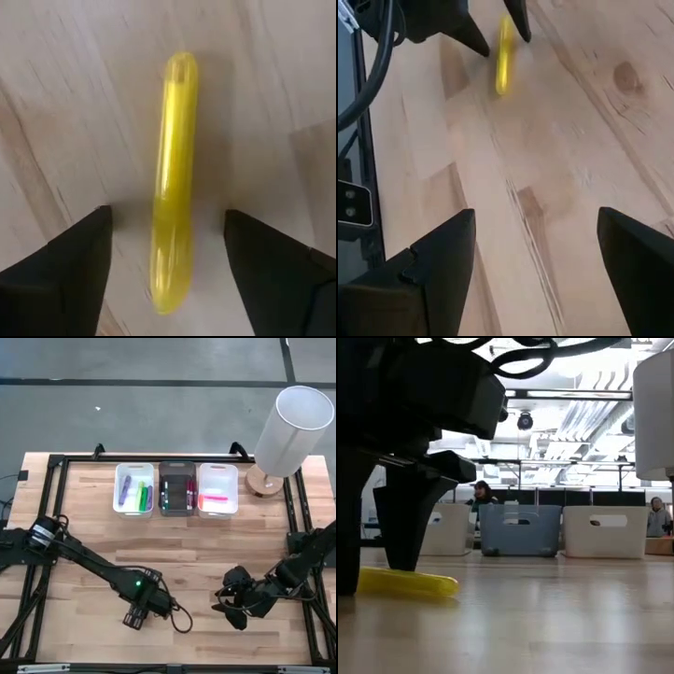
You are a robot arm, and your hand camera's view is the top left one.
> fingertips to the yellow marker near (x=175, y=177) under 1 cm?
Nope
